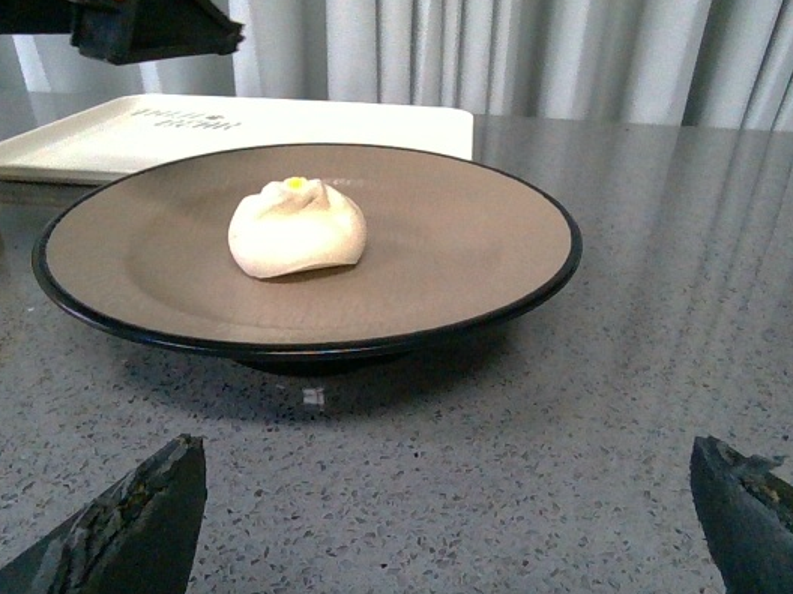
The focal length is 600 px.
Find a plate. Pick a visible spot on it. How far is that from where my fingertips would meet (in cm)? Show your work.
Where the fingertips would meet: at (433, 453), depth ~ 10.0 cm
Plate: at (506, 239), depth ~ 27.4 cm
Forward = object depth - fingertip depth = 27.4 - 10.0 = 17.4 cm
Right of the fingertips ~ 4.7 cm
Down from the fingertips ~ -5.9 cm
Straight-line distance = sqrt(forward**2 + right**2 + down**2) = sqrt(17.4**2 + 4.7**2 + (-5.9)**2) = 19.0 cm
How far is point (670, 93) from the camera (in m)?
0.651
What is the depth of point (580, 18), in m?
0.619
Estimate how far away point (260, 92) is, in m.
0.691
